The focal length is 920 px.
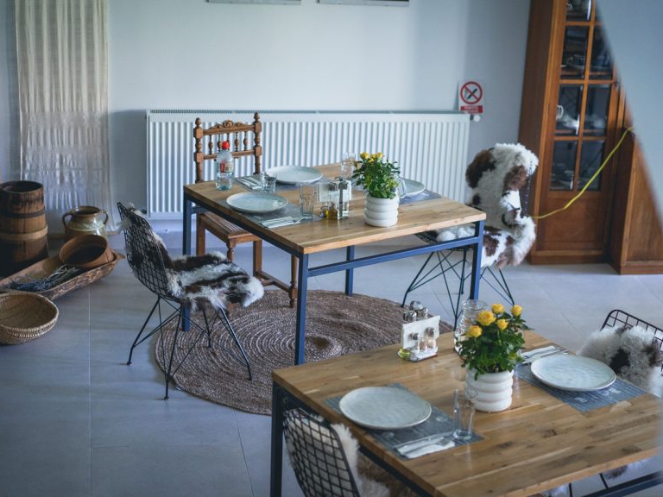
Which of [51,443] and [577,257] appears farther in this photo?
[577,257]

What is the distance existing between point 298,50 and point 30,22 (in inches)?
63.6

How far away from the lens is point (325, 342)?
4659mm

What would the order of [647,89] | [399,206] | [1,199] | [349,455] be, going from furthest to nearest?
[1,199], [399,206], [349,455], [647,89]

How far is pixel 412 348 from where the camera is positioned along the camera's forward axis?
9.52ft

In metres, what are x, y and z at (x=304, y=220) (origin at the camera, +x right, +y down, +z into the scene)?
(-0.12, -0.12, 4.05)

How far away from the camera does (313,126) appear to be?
5962 mm

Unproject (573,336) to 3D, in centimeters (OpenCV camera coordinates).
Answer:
(130, 47, 490)

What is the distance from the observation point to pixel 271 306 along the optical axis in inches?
201

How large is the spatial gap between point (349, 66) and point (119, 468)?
3.31m

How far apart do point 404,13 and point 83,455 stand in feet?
11.8

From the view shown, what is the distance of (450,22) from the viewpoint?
236 inches

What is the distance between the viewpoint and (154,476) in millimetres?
3471

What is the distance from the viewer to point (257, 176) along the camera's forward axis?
465cm

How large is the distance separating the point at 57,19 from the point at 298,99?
154cm

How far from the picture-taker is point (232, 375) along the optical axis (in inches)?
169

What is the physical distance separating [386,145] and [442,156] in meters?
0.40

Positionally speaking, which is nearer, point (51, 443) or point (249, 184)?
point (51, 443)

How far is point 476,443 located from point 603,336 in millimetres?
897

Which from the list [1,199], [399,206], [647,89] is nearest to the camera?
[647,89]

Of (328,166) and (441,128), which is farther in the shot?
(441,128)

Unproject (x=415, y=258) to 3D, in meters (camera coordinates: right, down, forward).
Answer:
(0.56, 0.07, 6.16)

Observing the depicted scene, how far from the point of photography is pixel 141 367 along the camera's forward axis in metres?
4.38
